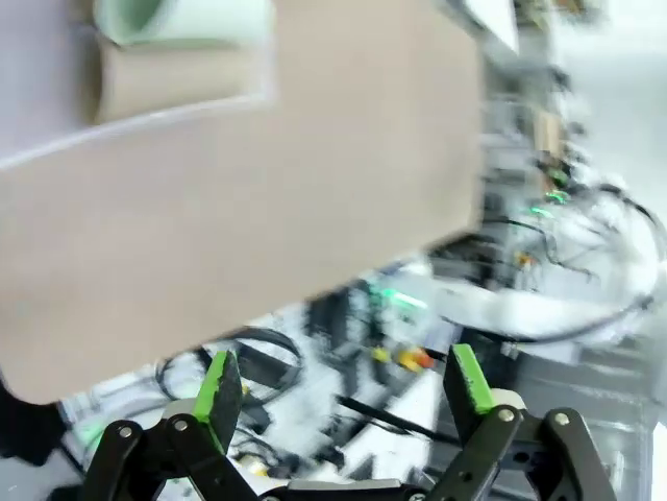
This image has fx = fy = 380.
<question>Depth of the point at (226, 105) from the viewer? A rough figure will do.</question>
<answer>Around 41 cm</answer>
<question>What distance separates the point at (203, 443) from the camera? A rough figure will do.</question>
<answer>Around 9 cm</answer>
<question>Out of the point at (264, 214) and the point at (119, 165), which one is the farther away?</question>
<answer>The point at (264, 214)</answer>
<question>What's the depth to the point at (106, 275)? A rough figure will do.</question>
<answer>Around 34 cm</answer>
